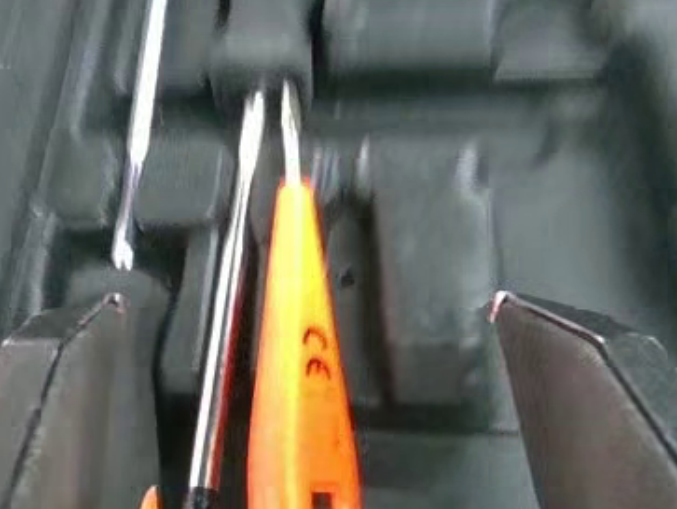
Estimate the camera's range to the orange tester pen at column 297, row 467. Around 104 mm
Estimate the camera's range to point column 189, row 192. Around 138 mm
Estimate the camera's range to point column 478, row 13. Around 155 mm
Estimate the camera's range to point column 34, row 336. Around 82 mm
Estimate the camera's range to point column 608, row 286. Around 138 mm
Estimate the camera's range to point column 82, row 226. Around 138 mm
